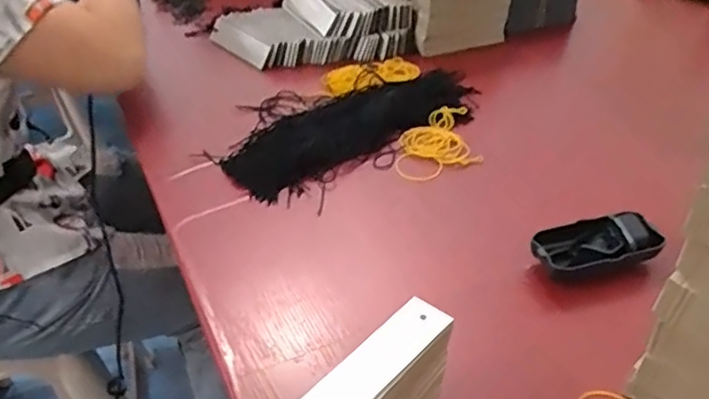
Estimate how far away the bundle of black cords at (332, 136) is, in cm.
70.6
